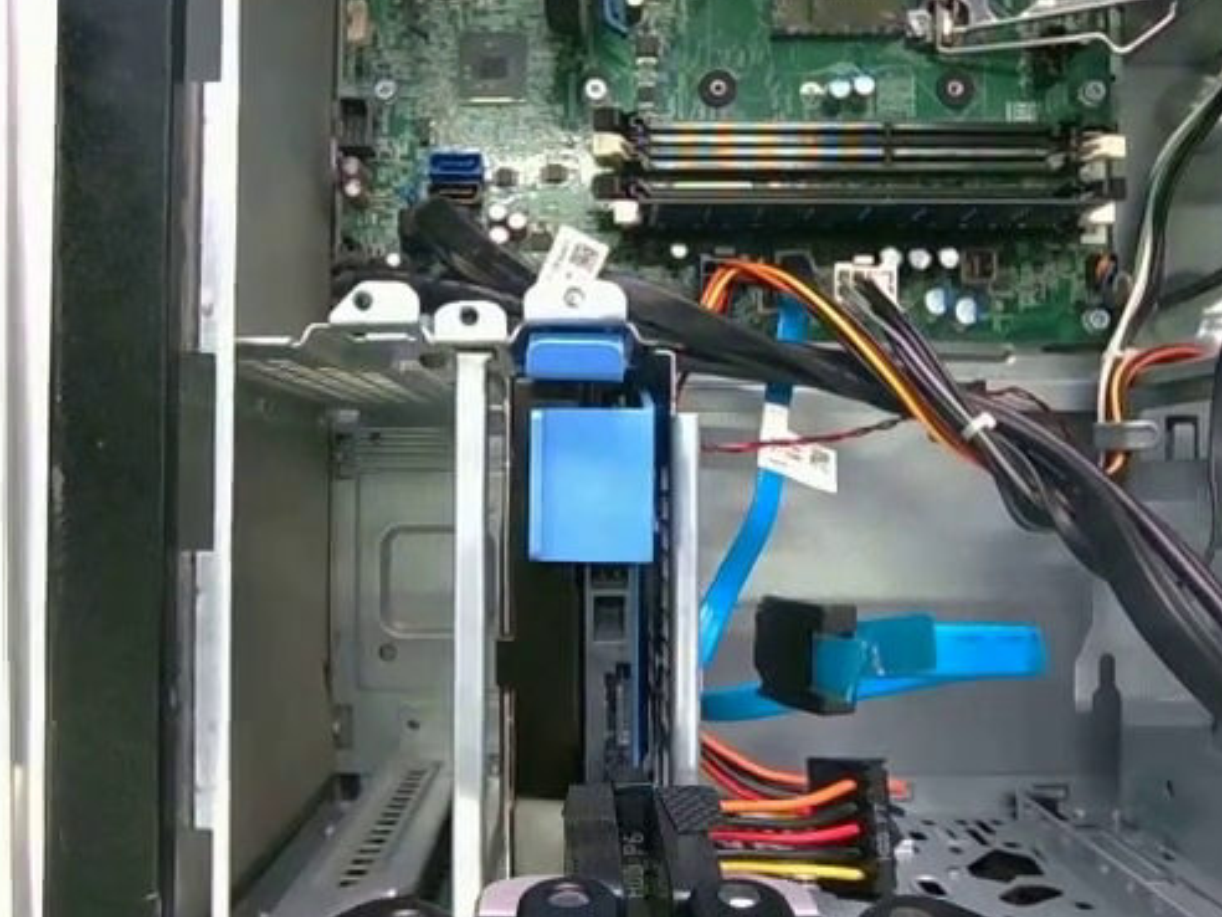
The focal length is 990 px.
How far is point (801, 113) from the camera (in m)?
0.31
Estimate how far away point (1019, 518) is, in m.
0.26
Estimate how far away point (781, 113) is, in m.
0.31
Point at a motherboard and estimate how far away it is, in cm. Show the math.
Location: (669, 50)
Opposite edges: (341, 96), (1113, 96)
Span in the image = 1113 - 341 = 772 px
Actual span ~ 24.2 cm
Distance = focal length * actual span / span in the image = 990 * 24.2 / 772 = 31.0 cm
